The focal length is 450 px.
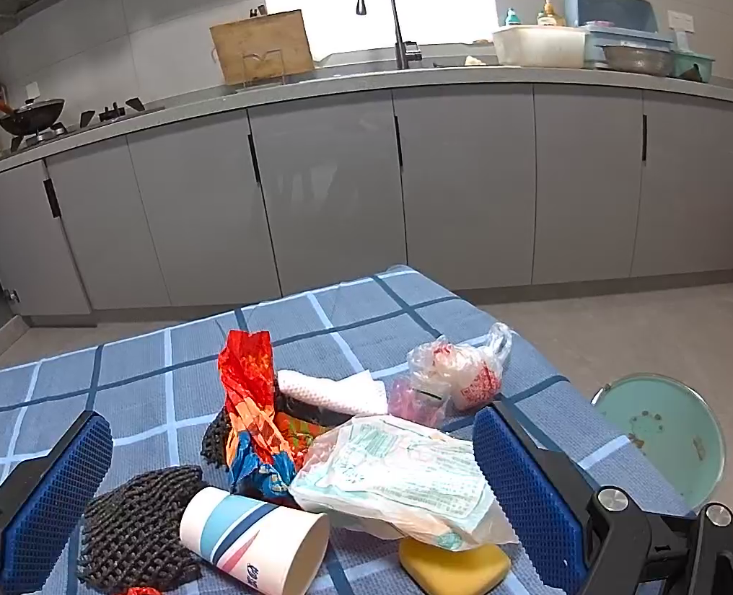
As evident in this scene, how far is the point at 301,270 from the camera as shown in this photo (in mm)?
1474

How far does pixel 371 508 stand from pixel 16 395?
52.6 centimetres

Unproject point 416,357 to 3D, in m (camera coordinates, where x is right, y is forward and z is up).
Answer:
(0.048, 0.421, -0.056)

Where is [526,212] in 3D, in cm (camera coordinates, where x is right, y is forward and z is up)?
(51.9, 135.1, 26.4)

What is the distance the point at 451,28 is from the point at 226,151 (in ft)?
3.538

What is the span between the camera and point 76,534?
0.294 metres

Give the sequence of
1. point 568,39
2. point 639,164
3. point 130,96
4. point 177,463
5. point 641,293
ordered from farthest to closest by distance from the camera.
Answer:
point 130,96 > point 641,293 > point 639,164 > point 568,39 > point 177,463

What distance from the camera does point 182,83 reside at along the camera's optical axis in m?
1.673

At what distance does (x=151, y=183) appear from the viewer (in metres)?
1.325

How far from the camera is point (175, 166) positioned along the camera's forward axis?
1.297 m

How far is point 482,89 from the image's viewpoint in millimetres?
1167

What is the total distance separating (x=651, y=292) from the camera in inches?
57.94

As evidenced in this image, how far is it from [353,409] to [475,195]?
106.1 cm

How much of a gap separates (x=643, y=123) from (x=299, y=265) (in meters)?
1.267

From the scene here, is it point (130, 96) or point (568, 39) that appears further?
point (130, 96)

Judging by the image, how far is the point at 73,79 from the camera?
1625 mm

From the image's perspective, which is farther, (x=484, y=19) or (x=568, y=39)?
(x=484, y=19)

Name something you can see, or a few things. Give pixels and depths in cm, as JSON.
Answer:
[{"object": "yellow sponge", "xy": [456, 573], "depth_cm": 24.9}, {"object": "checked tablecloth", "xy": [19, 411], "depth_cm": 43.6}]
